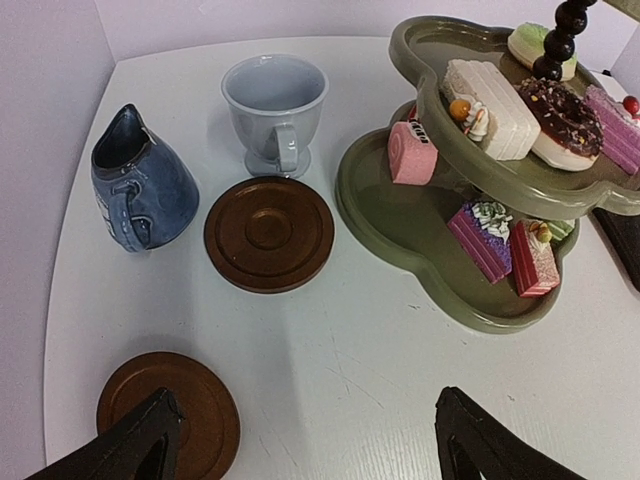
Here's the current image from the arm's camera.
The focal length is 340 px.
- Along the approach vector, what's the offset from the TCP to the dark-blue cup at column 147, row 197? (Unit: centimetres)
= 16.5
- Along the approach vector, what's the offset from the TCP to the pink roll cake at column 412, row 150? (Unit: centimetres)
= 24.4
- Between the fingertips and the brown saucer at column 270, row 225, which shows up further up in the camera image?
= the brown saucer at column 270, row 225
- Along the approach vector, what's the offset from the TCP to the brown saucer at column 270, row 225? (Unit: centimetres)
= 20.2
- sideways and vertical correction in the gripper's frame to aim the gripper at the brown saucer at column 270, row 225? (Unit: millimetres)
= left 34; down 29
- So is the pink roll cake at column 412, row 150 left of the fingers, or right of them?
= right
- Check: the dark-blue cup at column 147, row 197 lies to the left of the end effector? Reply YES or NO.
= YES
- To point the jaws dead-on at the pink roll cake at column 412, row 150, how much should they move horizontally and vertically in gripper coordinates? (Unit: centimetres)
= right 9.5; up 2.9
